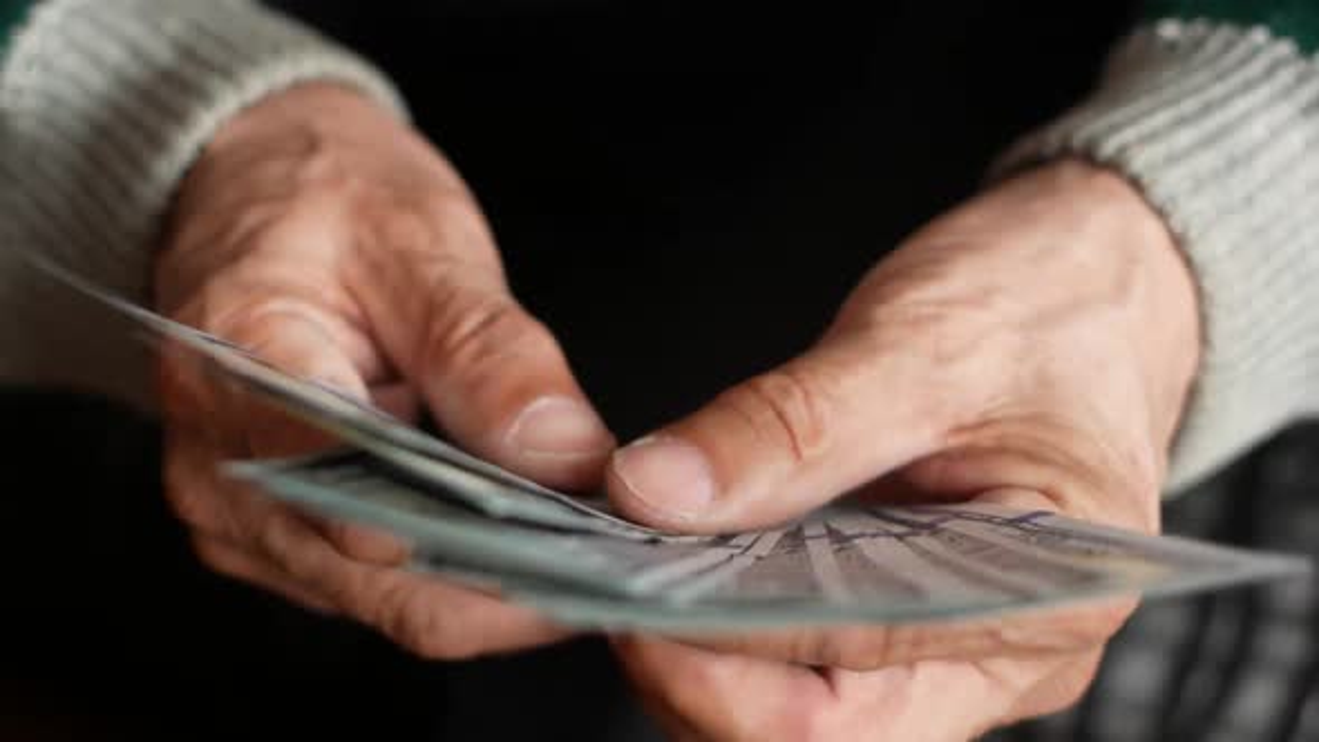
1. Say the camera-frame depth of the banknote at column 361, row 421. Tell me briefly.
35.6 centimeters from the camera.
